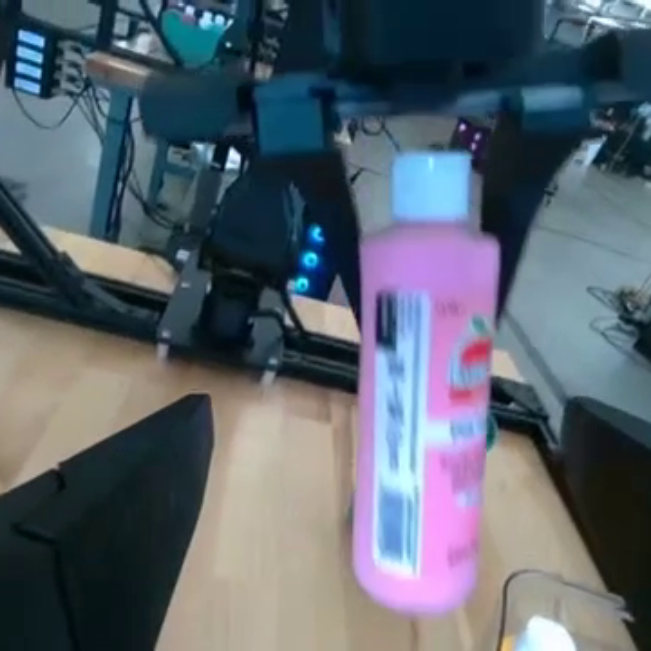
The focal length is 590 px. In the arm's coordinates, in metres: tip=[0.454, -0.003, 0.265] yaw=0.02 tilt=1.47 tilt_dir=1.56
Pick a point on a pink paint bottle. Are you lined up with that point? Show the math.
Pink paint bottle: at (424, 384)
Spot straight below the gripper: below the picture
Error right in the picture: about 0.024 m
Error up in the picture: about 0.064 m
Picture right, in the arm's axes = (cos(yaw), sin(yaw)) = (cos(0.02), sin(0.02)) = (1.000, 0.020)
Picture up, in the arm's axes = (-sin(yaw), cos(yaw)) = (-0.020, 1.000)
Move = error right * picture right + error up * picture up = 0.024 * (1.000, 0.020) + 0.064 * (-0.020, 1.000) = (0.023, 0.064) m
New position = tip + move = (0.454, -0.003) + (0.023, 0.064) = (0.477, 0.061) m
Length of the move = sqrt(0.023^2 + 0.064^2) = 0.068 m
Lined up (within 0.02 m)? 0.068 >= 0.02, so no
